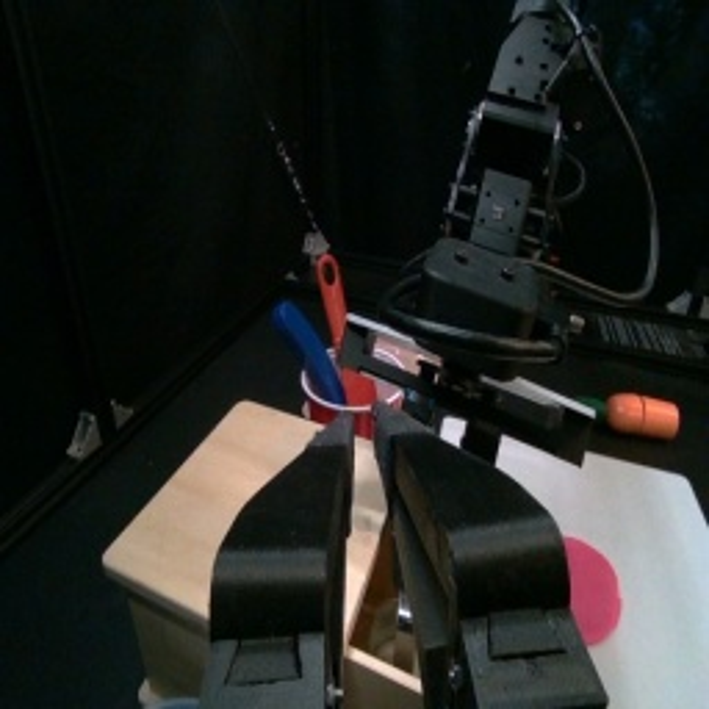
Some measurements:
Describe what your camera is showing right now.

My black gripper fingers are over a pale wooden box, with another black robot arm, a red container holding blue and red-orange handled items, an orange object and a white sheet with a pink disc on a dark surface surrounded by black curtains.

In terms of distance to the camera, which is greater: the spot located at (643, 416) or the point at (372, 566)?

Between the point at (372, 566) and the spot located at (643, 416), the one that lies farther from the camera is the spot located at (643, 416).

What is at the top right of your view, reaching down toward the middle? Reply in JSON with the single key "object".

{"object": "black robot arm"}

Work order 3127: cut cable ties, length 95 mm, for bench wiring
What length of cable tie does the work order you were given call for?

95 mm

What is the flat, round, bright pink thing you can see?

A pink disc

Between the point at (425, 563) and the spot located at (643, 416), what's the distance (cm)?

The 3D distance between the point at (425, 563) and the spot located at (643, 416) comes to 50.4 cm.

